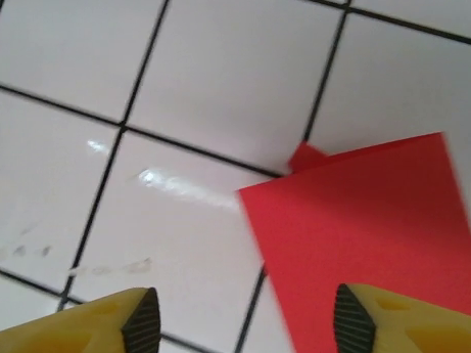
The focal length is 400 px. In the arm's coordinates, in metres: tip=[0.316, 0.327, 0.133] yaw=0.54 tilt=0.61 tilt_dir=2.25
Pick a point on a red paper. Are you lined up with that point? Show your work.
Red paper: pixel (372, 235)
Going straight down, the gripper lands at: (267, 257)
Error right in the image ≈ 0.049 m
Error up in the image ≈ 0.010 m
Image right, in the arm's axes = (cos(yaw), sin(yaw)) = (cos(0.54), sin(0.54)) = (0.858, 0.514)
Image up, in the arm's axes = (-sin(yaw), cos(yaw)) = (-0.514, 0.858)
Move = error right × image right + error up × image up = 0.049 × (0.858, 0.514) + 0.010 × (-0.514, 0.858) = (0.037, 0.034) m
New position = tip + move = (0.316, 0.327) + (0.037, 0.034) = (0.353, 0.361) m
Length of the move = √(0.037² + 0.034²) = 0.050 m
Lined up (within 0.02 m)? 0.050 ≥ 0.02, so no
